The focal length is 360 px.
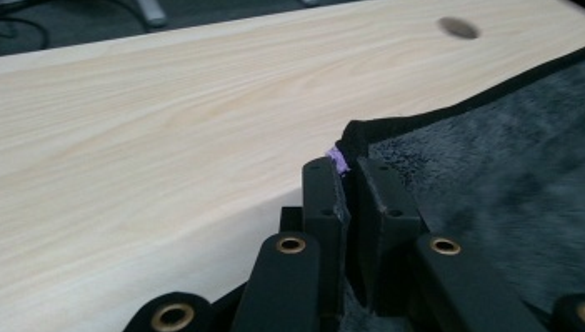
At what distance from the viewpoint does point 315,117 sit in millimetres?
281

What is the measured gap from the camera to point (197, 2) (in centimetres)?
178.5

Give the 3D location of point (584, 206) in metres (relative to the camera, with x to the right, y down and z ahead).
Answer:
(0.211, 0.029, 0.248)

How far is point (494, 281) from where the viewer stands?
0.059 metres

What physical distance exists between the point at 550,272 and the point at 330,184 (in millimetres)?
199

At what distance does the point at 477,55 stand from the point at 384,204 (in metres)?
0.366

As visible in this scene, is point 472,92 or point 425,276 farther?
point 472,92

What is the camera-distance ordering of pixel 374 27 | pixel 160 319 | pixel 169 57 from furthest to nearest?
pixel 374 27, pixel 169 57, pixel 160 319

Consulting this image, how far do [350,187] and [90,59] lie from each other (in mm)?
273

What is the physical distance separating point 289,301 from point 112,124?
235mm

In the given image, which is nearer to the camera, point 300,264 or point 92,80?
point 300,264

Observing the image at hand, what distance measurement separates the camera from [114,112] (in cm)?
25.9

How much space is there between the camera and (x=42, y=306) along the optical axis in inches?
6.85

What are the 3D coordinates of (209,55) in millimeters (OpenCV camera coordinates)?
(-72, -95, 316)

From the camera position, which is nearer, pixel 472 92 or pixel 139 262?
pixel 139 262

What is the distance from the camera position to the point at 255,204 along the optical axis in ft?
0.733

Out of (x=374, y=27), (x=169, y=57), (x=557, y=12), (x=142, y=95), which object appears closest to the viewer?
(x=142, y=95)

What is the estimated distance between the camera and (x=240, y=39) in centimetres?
33.9

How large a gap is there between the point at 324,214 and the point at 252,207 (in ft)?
0.473

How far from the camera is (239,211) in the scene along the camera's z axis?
219 millimetres

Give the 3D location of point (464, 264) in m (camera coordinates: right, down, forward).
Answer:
(0.031, 0.018, 0.063)

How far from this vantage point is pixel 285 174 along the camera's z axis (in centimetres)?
24.1

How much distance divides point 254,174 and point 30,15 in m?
1.819
